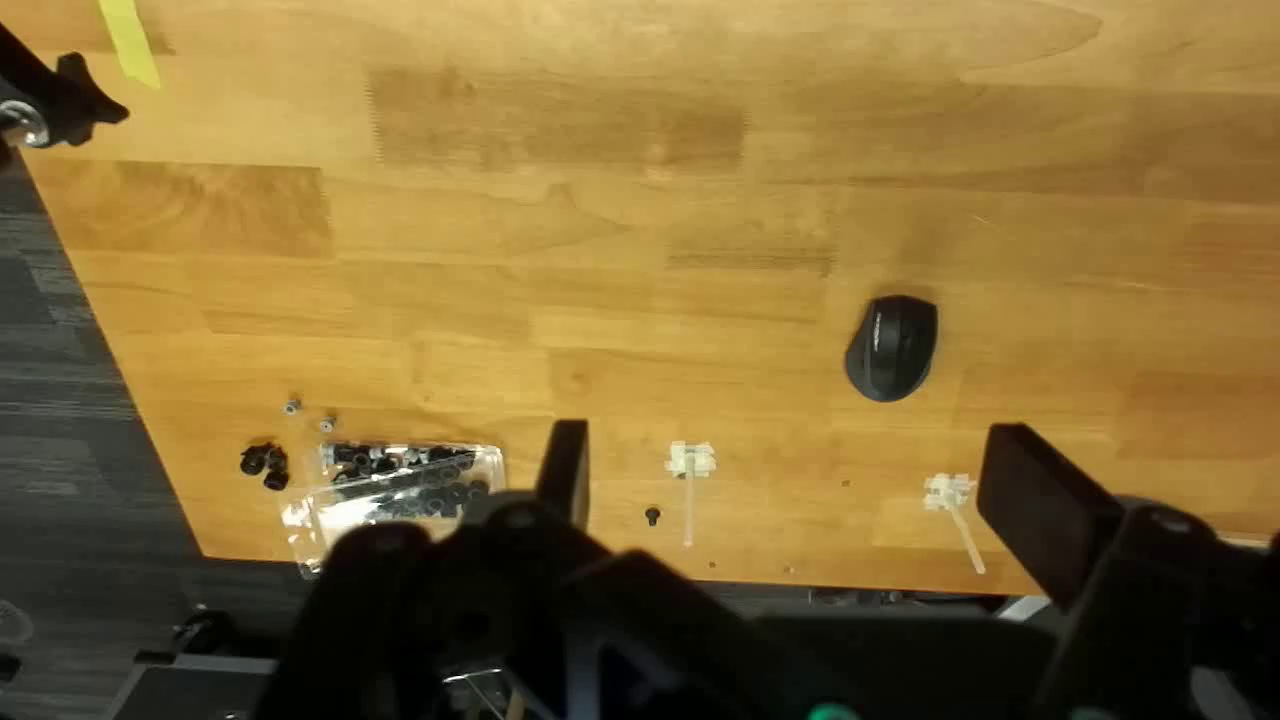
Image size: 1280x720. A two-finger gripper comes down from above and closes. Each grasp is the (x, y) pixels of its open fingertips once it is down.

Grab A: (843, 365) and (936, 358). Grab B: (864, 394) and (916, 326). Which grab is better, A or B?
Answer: A

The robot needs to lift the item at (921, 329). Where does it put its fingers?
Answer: [[844, 345], [943, 355]]

